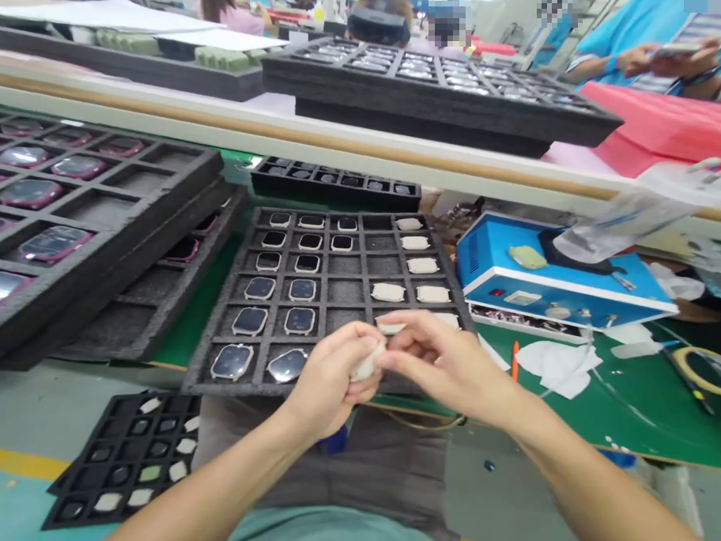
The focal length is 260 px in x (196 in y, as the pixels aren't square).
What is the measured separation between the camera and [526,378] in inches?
14.91

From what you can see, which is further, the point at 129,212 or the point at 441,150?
the point at 441,150

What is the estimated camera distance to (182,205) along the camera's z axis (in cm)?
32.5

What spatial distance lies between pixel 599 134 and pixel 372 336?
1.364 feet

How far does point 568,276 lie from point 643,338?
0.296 m

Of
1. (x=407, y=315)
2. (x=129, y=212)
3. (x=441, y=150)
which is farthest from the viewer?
(x=441, y=150)

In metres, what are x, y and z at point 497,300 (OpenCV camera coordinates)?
(0.232, 0.067, 0.439)

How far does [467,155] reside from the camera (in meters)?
0.313

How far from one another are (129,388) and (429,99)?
133.7 cm

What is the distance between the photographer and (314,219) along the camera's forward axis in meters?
0.517

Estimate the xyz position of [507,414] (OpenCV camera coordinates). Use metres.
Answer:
(0.112, 0.145, 0.196)

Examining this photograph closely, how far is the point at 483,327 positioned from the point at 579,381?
163 mm

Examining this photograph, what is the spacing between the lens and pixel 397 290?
1.344ft

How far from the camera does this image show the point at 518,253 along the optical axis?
0.361m

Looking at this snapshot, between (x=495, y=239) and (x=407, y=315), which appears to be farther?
(x=495, y=239)

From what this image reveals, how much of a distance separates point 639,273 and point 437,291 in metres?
0.298

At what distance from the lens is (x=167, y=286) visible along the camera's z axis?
12.59 inches

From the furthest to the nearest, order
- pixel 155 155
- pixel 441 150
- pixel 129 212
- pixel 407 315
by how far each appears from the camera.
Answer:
pixel 155 155 > pixel 441 150 > pixel 129 212 > pixel 407 315

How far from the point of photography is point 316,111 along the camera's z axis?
1.140 feet

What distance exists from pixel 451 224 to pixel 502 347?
322 mm

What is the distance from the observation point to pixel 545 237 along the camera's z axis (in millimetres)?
410

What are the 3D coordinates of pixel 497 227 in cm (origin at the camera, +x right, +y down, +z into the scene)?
(21.9, -9.1, 41.7)
